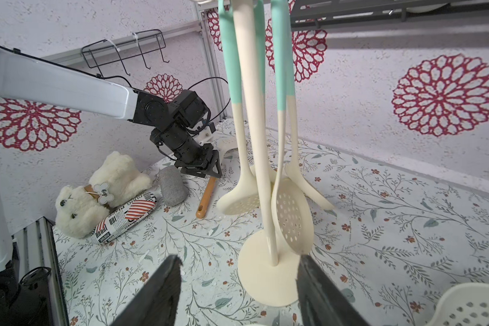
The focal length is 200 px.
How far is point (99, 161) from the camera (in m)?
0.696
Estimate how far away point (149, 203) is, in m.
0.541
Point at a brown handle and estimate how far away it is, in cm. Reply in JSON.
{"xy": [203, 205], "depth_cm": 52.1}
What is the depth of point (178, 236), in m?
0.483
